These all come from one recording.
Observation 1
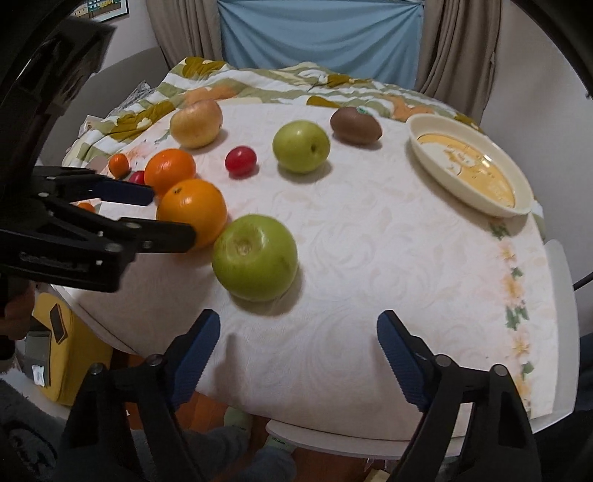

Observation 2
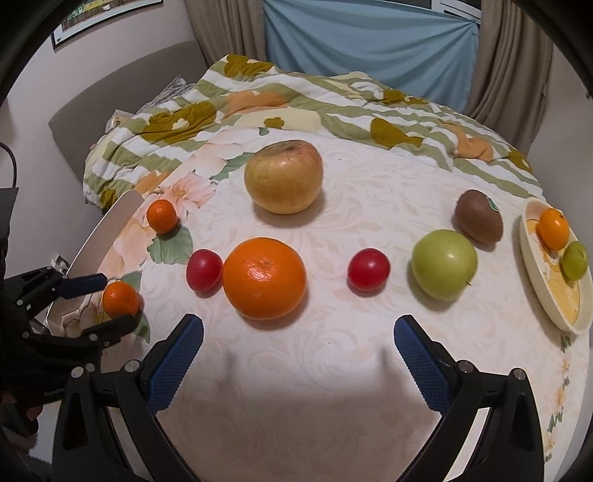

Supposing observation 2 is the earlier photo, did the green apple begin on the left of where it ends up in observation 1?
No
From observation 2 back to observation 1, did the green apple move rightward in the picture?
No
